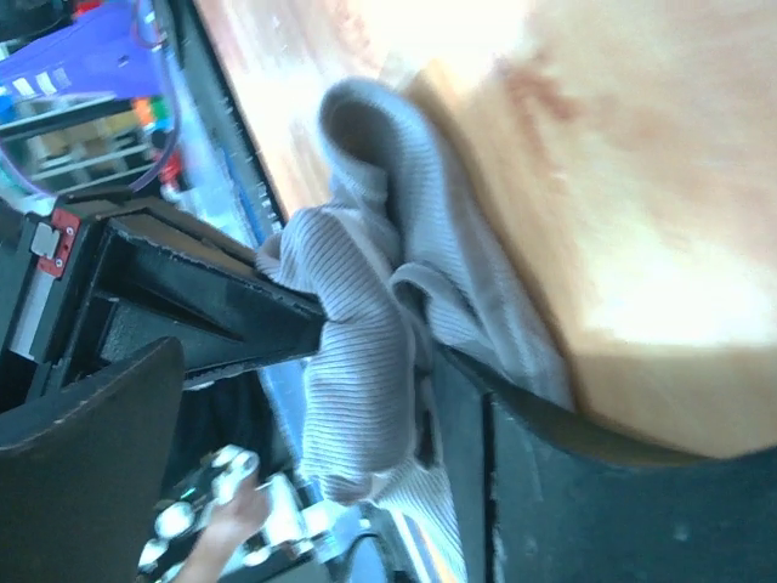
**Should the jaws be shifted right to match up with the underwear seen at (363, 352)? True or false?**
True

